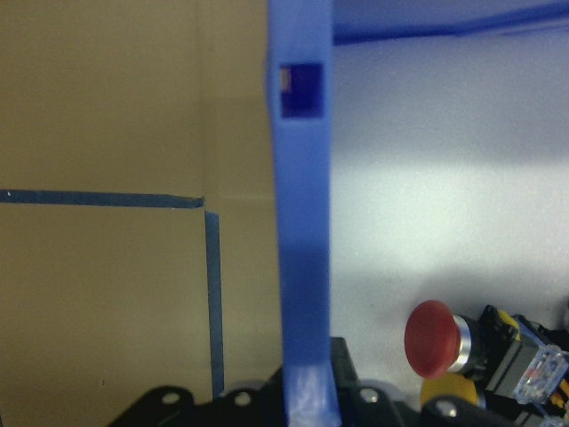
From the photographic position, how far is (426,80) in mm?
267

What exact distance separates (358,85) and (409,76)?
3.3cm

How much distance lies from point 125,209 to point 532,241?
297 mm

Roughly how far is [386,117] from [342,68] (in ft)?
0.141

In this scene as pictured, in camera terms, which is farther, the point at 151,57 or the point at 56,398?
the point at 56,398

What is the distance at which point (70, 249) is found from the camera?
30.0 cm

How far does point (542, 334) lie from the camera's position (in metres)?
0.280

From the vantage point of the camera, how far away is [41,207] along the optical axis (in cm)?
29.1

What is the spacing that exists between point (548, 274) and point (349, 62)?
219mm

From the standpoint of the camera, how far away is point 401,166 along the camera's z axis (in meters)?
0.284

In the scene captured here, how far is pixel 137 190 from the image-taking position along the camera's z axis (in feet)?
0.943

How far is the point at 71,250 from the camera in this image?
30.1cm

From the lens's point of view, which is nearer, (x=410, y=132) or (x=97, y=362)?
(x=410, y=132)

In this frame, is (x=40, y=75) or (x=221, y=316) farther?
(x=221, y=316)

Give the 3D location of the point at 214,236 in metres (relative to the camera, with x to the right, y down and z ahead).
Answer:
(-0.053, 0.017, 0.299)

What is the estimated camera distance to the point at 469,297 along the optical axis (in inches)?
12.45

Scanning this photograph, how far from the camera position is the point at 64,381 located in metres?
0.336

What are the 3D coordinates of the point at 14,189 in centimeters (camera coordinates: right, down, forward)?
(-19.1, -1.6, 28.6)

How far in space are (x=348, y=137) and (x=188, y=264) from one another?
148 mm

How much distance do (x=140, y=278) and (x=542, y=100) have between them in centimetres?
30.8

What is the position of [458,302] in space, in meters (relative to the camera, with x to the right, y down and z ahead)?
(0.132, 0.070, 0.318)
